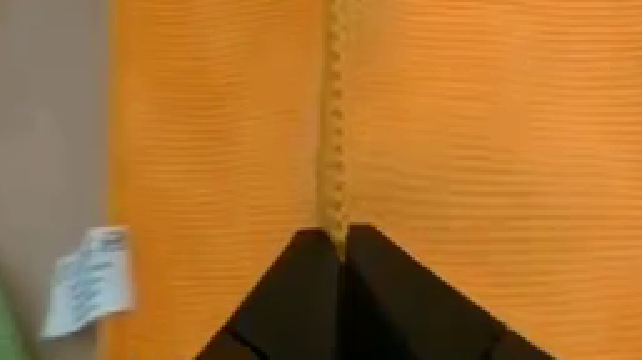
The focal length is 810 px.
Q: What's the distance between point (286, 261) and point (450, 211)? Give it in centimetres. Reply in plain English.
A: A string stretched from point (286, 261) to point (450, 211) would measure 6.3 cm.
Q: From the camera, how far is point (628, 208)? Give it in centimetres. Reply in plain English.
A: Looking through the camera, point (628, 208) is about 15.5 cm away.
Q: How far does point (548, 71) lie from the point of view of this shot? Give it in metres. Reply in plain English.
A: The depth of point (548, 71) is 0.161 m.
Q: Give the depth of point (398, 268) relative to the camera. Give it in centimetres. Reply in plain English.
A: Point (398, 268) lies at roughly 9.2 cm from the camera.
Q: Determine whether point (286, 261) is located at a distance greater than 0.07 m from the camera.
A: Yes.
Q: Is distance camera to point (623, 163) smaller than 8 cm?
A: No.
